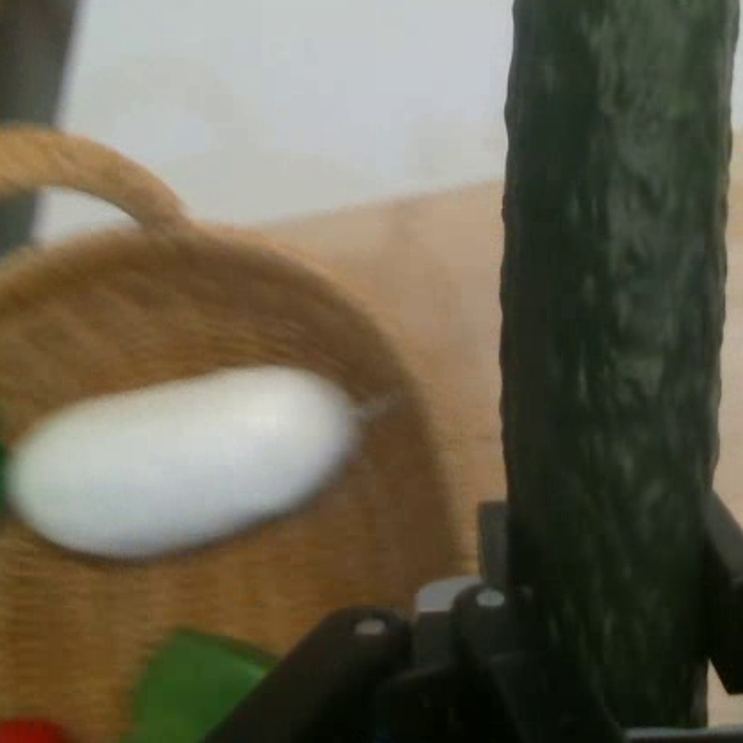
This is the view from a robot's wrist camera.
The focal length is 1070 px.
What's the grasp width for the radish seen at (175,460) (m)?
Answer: 0.060 meters
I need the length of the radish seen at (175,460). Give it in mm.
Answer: 132 millimeters
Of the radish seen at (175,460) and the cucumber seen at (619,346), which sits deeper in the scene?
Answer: The radish
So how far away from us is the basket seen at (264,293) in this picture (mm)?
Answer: 395 millimeters
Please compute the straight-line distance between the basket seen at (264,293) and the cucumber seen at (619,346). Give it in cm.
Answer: 26.5 centimeters
